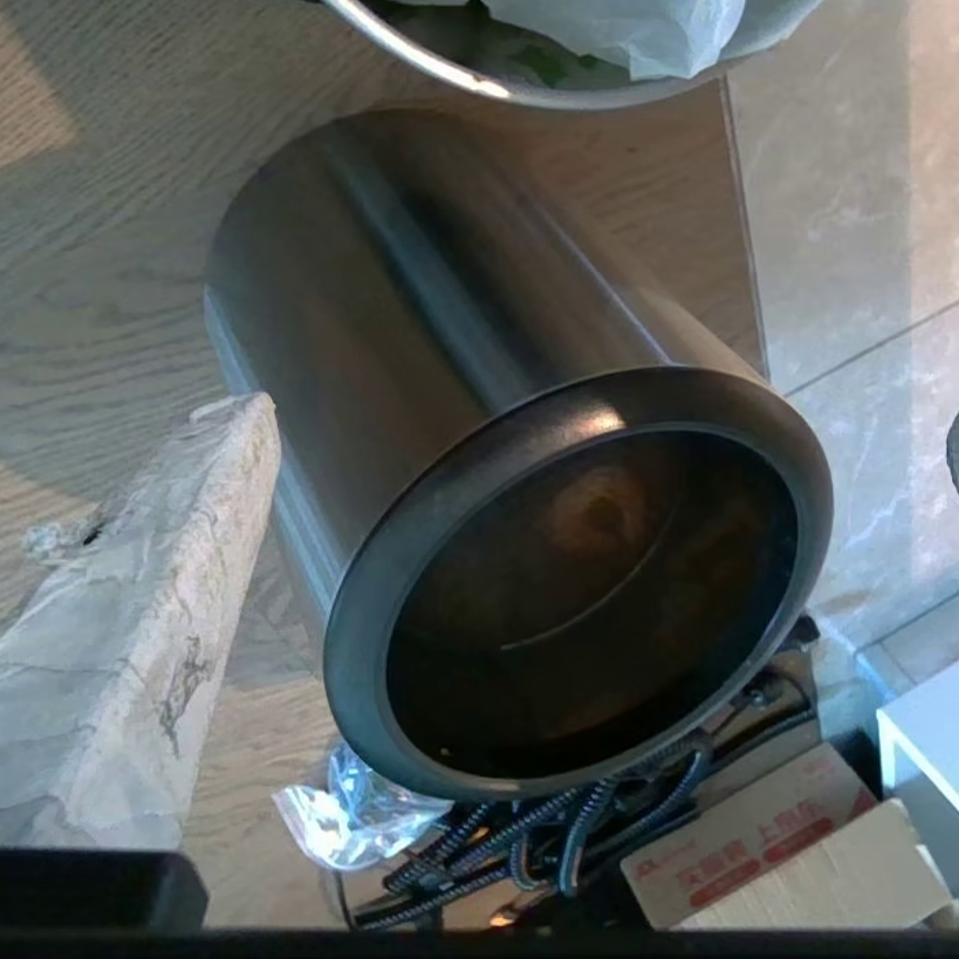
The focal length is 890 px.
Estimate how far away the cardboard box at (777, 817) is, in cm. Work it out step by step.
True size ≈ 31.3 cm
Endpoints: (638, 899), (854, 772)
Size in pixels = √((854 - 638)² + (899 - 772)²) = 251 px
Distance = focal length × true size / size in pixels = 890 × 31.3 / 251 = 111.0 cm
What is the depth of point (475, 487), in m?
0.277
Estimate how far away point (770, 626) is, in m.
0.375
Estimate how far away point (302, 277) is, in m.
0.395
